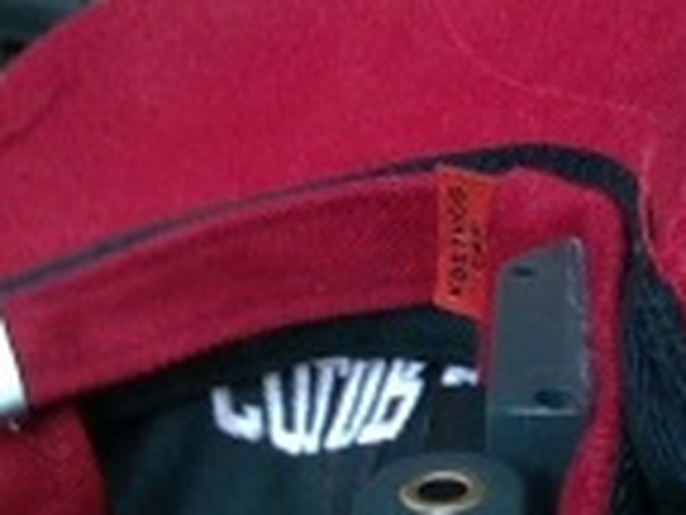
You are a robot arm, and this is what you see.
From where this photo was taken, how far away is the point at (512, 64)? Tell me briefly.
=> The depth at the point at (512, 64) is 19.0 centimeters.
Which is at a greater distance from the camera, the point at (640, 398) or the point seen at (326, 78)? Use a full sentence.
=> Of the point at (640, 398) and the point seen at (326, 78), the one sitting further away is the point seen at (326, 78).
From the camera, how far is the point at (131, 59)? Tell me briefly.
=> The depth at the point at (131, 59) is 23.7 centimeters.
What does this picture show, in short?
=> It is a close-up of red and dark fabric with an orange tag and white lettering, next to some dark hardware.
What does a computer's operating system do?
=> It manages the computer's hardware and lets other programs run.
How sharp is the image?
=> Blurry and low in detail
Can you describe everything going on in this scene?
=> Red fabric fills much of the view, with a curved red band that has a small orange tag on it. Below the band is dark material with white lettering. A dark metal piece with holes and a round dark part with a brass-colored ring, probably parts of the gripper, are at the lower right.
How far from the camera would you say the point at (216, 255) is? Use a full sentence.
=> Judging by eye, the point at (216, 255) is 17.2 centimeters from the camera.
